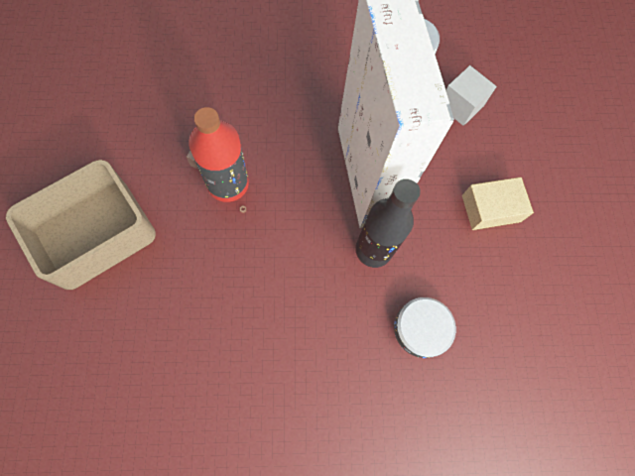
Depth estimate for the bottle near <218, 156>, please. 62.5 centimetres.
What's the 3D distance the can near <425, 327> to the box near <497, 203>? 22.7 centimetres.
What is the distance between the camera and the block near <468, 94>? 77.5 centimetres.
The box near <497, 203> closer than the spot at <389, 228>? No.
how far between the block near <468, 94> and the bottle near <218, 156> 42.8 centimetres.
